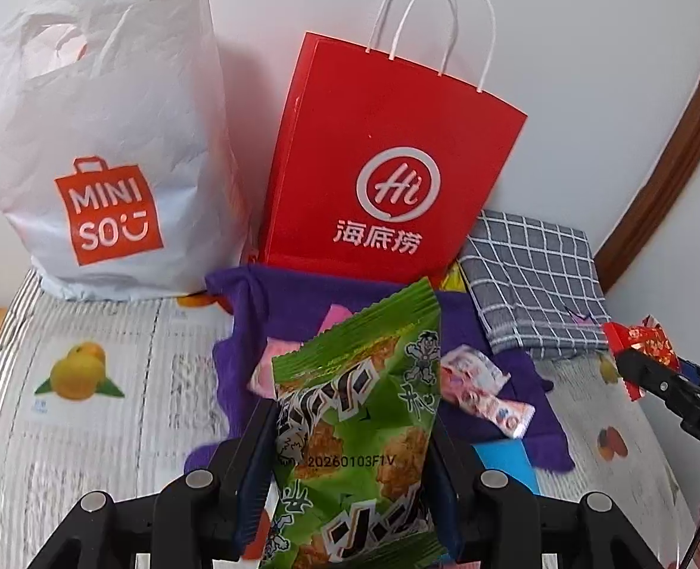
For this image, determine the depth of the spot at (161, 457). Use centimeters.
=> Around 23.2 cm.
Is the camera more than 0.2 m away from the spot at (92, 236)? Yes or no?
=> Yes.
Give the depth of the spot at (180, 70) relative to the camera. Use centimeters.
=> Around 20.2 cm.
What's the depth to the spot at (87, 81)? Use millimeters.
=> Around 167 mm.
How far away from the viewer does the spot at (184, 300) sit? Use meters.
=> Around 0.360 m.
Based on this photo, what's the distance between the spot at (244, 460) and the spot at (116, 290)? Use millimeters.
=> Around 327 mm.
